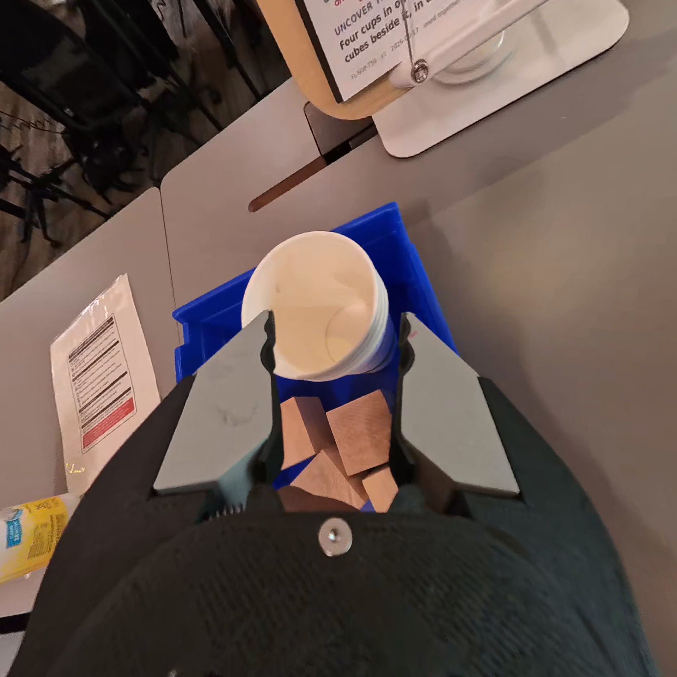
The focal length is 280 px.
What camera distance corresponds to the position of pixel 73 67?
1.21 meters

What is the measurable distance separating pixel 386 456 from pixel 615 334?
0.20m

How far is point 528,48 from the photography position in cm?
28.0

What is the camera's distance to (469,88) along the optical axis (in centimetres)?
29.6

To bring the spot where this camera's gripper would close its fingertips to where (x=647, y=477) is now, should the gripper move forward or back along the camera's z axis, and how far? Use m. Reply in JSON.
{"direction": "forward", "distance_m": 0.042}

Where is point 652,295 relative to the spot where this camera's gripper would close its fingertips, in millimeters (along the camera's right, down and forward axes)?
(235, -18, 59)

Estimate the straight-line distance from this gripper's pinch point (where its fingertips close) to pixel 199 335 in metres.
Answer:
0.17

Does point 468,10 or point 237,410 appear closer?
point 237,410

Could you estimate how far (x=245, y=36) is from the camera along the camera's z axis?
1.73m

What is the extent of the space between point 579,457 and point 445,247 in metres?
0.20

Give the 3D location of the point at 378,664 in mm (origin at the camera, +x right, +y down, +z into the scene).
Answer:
(5, 43, 37)

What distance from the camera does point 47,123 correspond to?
260.5cm

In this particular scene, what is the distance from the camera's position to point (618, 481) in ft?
0.66

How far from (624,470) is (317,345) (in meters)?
0.23

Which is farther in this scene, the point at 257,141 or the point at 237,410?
the point at 257,141

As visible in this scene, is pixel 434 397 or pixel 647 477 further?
pixel 647 477

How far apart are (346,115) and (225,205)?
0.836 ft

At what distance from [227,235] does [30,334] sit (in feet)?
1.60

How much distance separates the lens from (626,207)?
229 mm

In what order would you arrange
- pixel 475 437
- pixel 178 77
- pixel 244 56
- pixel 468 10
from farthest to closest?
1. pixel 244 56
2. pixel 178 77
3. pixel 468 10
4. pixel 475 437

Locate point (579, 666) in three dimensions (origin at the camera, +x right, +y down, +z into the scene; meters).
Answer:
(0.032, 0.043, 0.037)

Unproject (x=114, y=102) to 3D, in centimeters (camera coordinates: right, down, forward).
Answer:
(-108.1, -113.9, 137.2)

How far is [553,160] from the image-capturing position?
0.26 m

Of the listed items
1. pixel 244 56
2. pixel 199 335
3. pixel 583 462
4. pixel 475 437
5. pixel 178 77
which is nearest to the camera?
pixel 475 437

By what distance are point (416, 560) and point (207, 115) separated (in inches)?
79.04

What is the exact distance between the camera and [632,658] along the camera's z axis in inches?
1.61

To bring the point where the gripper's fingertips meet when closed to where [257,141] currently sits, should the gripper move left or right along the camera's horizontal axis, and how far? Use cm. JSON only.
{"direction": "left", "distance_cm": 11.6}
